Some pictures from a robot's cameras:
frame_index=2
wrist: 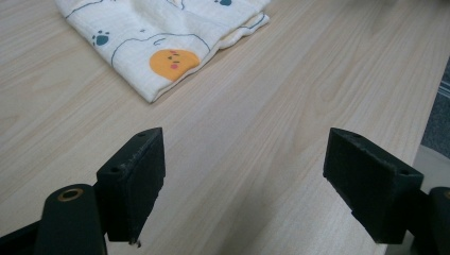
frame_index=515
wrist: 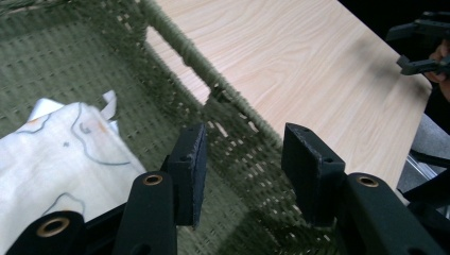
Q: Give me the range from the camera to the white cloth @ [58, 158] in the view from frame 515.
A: It's 18.7 cm away.
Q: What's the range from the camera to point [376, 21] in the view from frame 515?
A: Estimated at 56.4 cm.
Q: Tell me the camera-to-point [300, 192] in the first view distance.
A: Roughly 14.0 cm.
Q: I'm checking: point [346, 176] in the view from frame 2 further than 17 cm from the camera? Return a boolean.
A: false
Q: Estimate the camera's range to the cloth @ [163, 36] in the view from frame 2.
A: About 18.8 cm from the camera.
